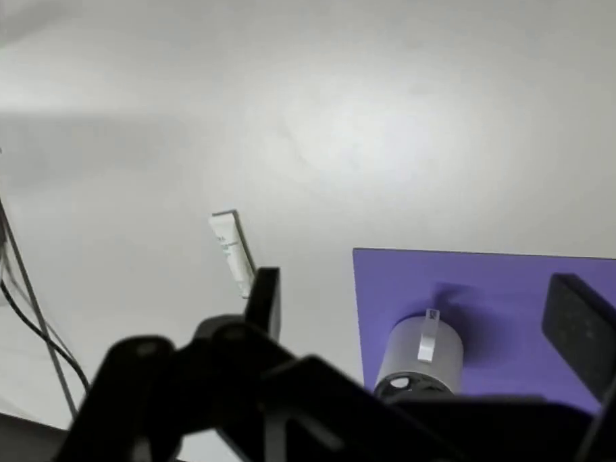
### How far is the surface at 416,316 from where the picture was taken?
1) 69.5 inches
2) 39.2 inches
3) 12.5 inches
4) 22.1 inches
4

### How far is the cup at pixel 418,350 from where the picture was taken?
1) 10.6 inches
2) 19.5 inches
2

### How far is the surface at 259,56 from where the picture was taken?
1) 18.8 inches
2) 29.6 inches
1

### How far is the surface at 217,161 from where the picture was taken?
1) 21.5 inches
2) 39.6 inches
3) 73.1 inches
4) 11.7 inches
1

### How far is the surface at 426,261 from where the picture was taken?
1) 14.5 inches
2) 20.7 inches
2

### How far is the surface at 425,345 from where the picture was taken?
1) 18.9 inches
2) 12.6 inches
1

